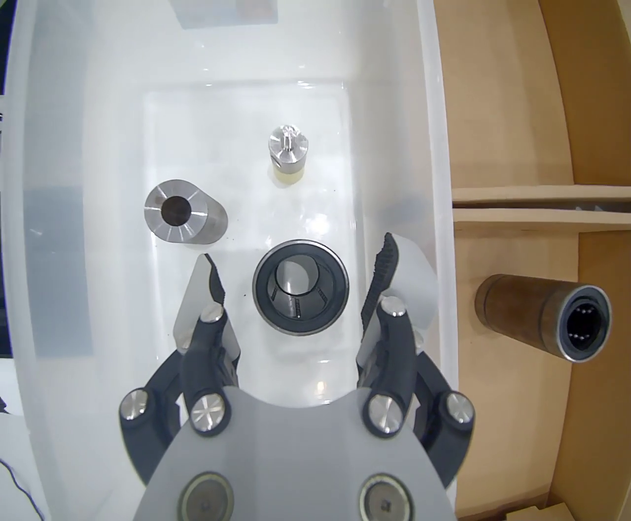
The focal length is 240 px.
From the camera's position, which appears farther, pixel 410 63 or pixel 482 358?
pixel 482 358

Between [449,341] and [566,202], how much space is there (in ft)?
0.454

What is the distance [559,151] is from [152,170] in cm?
37.1

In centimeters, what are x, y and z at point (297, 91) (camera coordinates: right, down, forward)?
(-1.1, -13.4, 19.4)

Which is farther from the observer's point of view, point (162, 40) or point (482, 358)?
point (482, 358)

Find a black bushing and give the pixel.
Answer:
(299, 293)

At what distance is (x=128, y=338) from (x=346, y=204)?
0.685 ft

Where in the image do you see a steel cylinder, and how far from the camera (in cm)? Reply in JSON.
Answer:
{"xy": [185, 212], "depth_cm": 14.7}

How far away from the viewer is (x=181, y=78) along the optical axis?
0.589ft

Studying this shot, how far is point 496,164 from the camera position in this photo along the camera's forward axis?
20.6 cm

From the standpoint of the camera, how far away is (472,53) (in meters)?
0.203

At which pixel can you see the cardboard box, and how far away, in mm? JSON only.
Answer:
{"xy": [507, 123], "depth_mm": 206}

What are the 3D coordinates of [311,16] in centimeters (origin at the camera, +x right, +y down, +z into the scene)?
(0.0, -14.4, 13.6)

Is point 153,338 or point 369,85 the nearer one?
point 369,85

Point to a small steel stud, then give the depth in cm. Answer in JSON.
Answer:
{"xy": [289, 148], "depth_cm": 14.6}

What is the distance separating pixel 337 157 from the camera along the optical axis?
19.8cm

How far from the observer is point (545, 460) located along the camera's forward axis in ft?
0.711

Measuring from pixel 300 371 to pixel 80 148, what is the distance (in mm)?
252

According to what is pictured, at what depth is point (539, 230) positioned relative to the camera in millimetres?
205

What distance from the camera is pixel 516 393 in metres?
0.211

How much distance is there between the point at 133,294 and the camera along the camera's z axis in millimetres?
185

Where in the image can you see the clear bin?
(435, 148)
